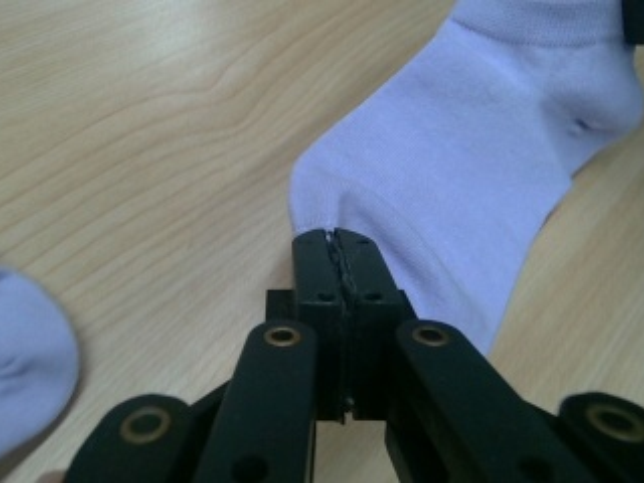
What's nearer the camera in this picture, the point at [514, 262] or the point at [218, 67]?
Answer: point at [514, 262]
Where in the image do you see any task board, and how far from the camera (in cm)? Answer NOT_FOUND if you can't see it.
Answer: NOT_FOUND
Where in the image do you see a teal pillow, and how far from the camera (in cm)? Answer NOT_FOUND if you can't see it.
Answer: NOT_FOUND
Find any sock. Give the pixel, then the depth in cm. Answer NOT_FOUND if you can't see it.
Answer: [461, 151], 17.5cm
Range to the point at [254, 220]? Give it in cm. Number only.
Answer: 17.0
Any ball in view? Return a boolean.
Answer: false
